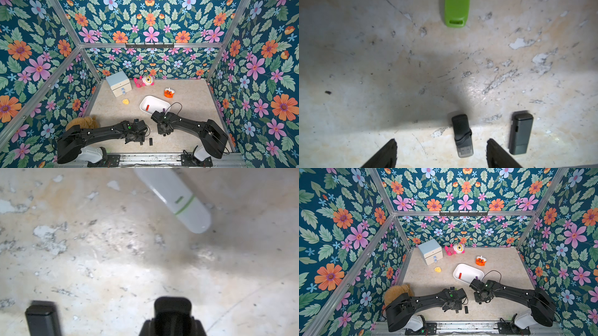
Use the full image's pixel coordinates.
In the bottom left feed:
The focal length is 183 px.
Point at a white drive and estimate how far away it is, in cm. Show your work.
Pixel: (171, 191)
Edges: (162, 200), (183, 181)
Span in pixels = sqrt((183 - 162)^2 + (200 - 181)^2) = 28 px
Physical span: about 1.7 cm
Depth = focal length * physical span / span in pixels = 183 * 1.7 / 28 = 11.1 cm
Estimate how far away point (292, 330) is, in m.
0.149
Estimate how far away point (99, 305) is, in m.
0.145
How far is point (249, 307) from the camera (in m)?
0.143
